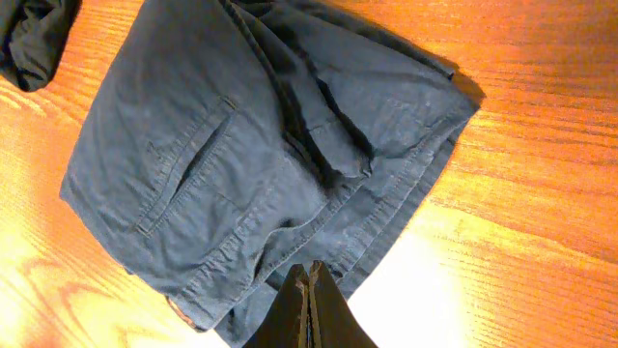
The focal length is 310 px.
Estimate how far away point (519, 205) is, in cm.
19.6
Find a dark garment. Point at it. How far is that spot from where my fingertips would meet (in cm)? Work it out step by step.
Where the fingertips would meet: at (305, 287), depth ≈ 9.5 cm
Dark garment: at (275, 122), depth ≈ 21.8 cm
Ahead = object depth - fingertip depth = 21.8 - 9.5 = 12.3 cm
Right of the fingertips ≈ -2.1 cm
Down from the fingertips ≈ -7.0 cm
Distance = √(ahead² + right² + down²) = √(12.3² + (-2.1)² + (-7.0)²) = 14.3 cm
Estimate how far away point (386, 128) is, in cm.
21.8
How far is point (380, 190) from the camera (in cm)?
22.4
